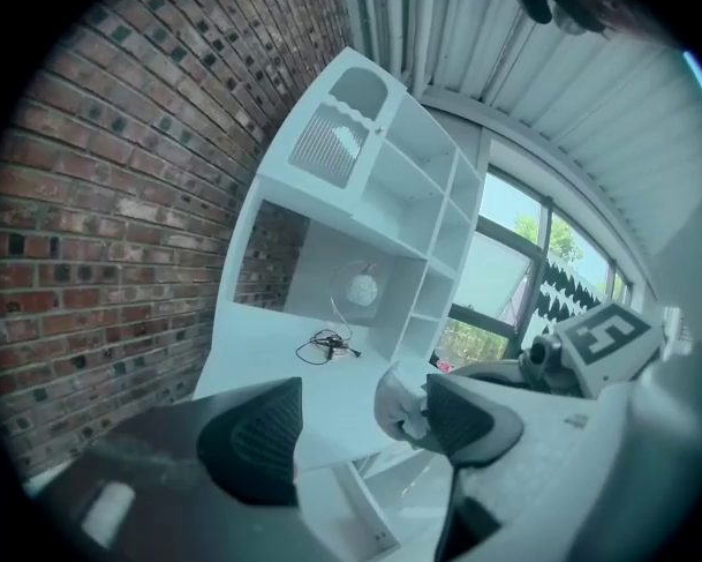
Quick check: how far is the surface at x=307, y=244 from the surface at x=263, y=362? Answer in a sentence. The Euclidean distance from the surface at x=307, y=244 to the surface at x=263, y=362 measures 91.9 centimeters.
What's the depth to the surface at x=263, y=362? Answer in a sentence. The distance between the lens and the surface at x=263, y=362 is 46.1 centimeters.
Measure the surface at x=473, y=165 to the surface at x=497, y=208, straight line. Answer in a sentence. The Euclidean distance from the surface at x=473, y=165 to the surface at x=497, y=208 measures 56.1 centimeters.
